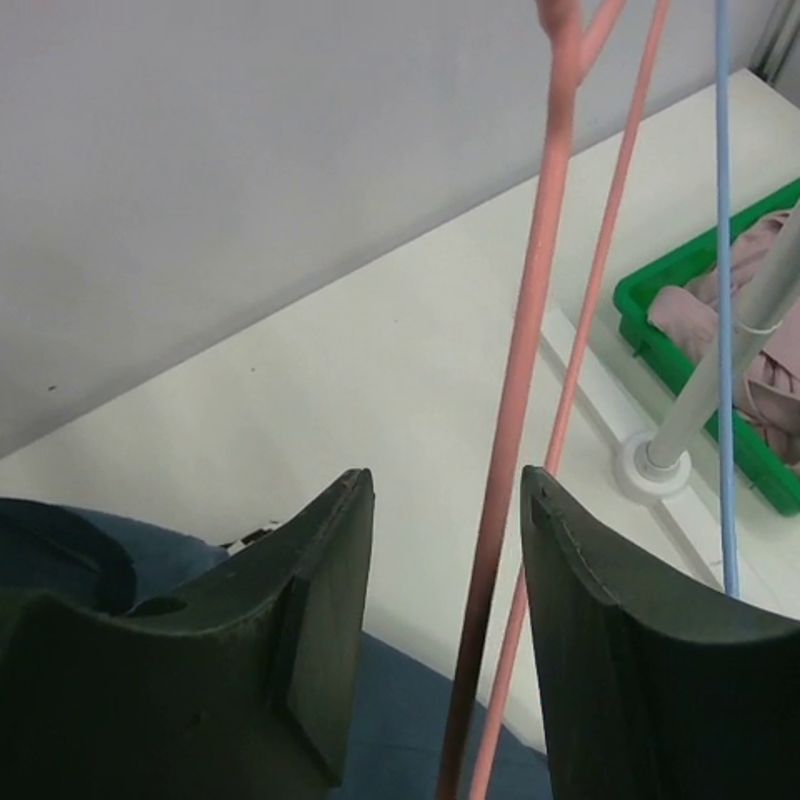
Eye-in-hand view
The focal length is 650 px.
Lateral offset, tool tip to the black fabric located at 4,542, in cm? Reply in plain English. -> Estimate: 21.9 centimetres to the left.
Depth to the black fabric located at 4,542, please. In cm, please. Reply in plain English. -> Roughly 32.1 centimetres.
